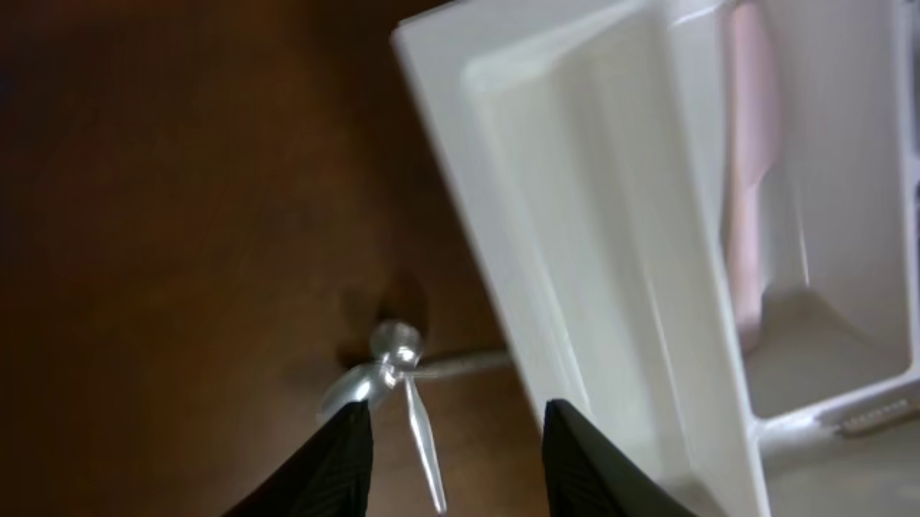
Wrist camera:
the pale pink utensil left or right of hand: right
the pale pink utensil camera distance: 9 inches
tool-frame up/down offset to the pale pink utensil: up: 2 inches
